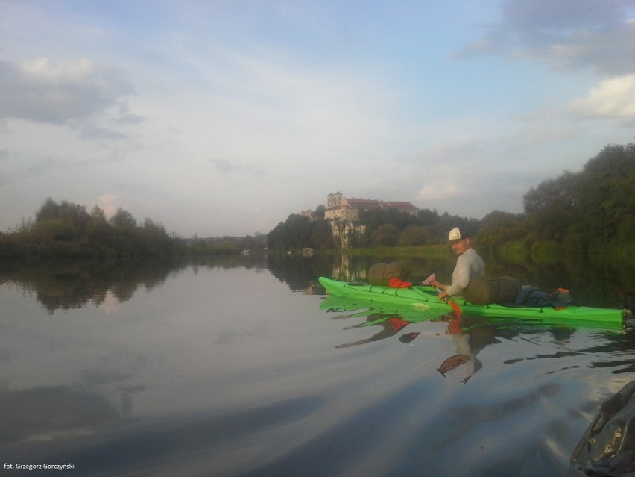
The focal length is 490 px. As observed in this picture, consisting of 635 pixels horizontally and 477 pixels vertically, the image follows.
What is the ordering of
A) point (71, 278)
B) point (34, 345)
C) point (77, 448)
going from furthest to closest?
point (71, 278) > point (34, 345) > point (77, 448)

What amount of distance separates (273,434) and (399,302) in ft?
23.6

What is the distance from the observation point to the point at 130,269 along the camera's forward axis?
31.8 m

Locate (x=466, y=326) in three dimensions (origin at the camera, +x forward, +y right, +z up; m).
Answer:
(8.16, 2.50, -1.47)

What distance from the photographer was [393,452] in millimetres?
3371

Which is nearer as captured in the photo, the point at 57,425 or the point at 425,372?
the point at 57,425

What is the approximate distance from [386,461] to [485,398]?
60.7 inches

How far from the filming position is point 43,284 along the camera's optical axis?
60.3 ft

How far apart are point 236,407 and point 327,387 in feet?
3.31

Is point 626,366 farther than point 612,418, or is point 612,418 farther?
point 626,366

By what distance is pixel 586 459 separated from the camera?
296 cm

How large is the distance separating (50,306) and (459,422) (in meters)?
10.8

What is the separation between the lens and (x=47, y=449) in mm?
3525

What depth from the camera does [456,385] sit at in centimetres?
480

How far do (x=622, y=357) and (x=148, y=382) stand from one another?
548 cm

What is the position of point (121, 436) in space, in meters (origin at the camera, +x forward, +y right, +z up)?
(3.74, -1.50, -1.51)

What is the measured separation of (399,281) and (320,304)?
6.67 feet

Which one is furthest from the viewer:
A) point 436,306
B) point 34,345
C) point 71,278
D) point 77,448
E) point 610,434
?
point 71,278

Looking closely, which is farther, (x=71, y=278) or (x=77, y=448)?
(x=71, y=278)

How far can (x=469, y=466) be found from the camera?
10.3 ft

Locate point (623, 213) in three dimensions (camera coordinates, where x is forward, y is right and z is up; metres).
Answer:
(38.12, 23.90, 1.98)

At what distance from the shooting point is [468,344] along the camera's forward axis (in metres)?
6.82

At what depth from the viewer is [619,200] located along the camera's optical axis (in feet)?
126
